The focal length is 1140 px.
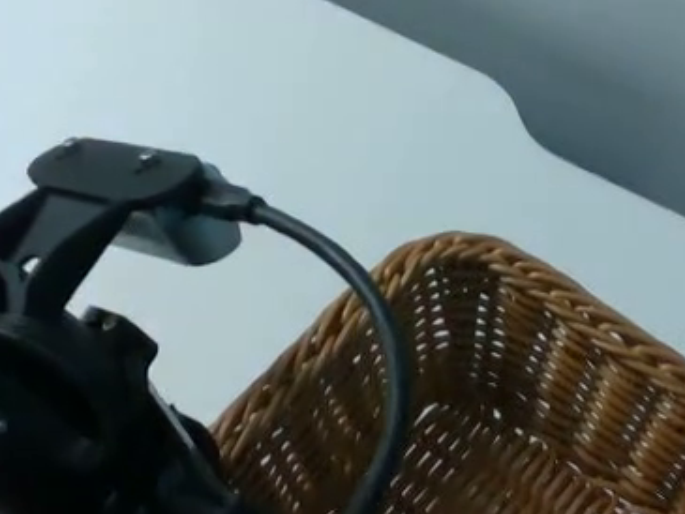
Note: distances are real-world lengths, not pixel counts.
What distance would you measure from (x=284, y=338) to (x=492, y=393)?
0.337ft

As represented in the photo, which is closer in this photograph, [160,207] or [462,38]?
[160,207]

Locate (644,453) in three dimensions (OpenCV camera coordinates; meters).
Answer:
(0.114, 0.074, 0.426)

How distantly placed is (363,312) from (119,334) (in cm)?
11.6

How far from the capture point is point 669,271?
0.533m

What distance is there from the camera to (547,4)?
591 millimetres

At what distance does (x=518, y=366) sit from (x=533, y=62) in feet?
0.771

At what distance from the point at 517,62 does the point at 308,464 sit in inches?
12.08

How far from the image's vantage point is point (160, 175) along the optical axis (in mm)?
316

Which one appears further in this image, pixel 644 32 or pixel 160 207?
pixel 644 32

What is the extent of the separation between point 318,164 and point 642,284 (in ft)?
0.552

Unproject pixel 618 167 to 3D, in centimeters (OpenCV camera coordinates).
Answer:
(15.4, -4.9, 64.2)

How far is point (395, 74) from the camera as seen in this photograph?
61.0 centimetres

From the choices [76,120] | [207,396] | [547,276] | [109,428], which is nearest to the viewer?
[109,428]

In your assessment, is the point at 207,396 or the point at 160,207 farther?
the point at 207,396

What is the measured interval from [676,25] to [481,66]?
0.137m

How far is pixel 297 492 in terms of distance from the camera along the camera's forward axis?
414 millimetres

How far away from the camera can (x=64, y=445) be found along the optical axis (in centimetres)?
29.6

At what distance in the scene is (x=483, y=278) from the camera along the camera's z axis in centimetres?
43.0

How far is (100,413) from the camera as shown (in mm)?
297

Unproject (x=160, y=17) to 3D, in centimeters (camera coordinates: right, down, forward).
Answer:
(-9.8, -12.8, 63.7)

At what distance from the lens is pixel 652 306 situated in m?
0.522

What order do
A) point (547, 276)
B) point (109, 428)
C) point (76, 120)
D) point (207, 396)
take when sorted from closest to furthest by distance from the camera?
point (109, 428)
point (547, 276)
point (207, 396)
point (76, 120)
